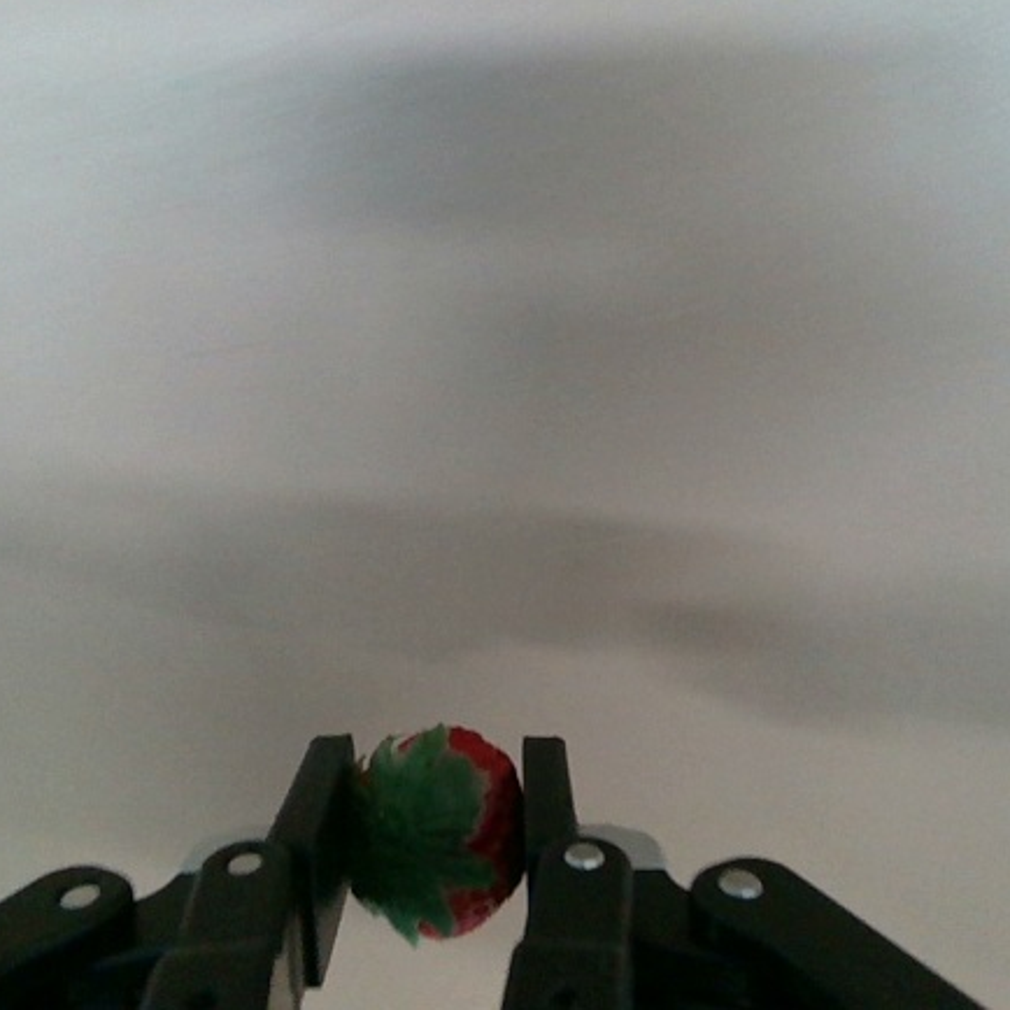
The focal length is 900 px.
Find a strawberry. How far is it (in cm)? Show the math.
Position in the image: (438, 827)
Endpoints: (436, 727), (436, 939)
Size in pixels = 939 - 727 = 212 px
Physical size ≈ 3.2 cm
Distance from the camera = focal length × physical size / size in pixels = 900 × 3.2 / 212 = 13.6 cm
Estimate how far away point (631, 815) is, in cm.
24.0
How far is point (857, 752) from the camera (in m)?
0.21
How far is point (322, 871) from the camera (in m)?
0.13
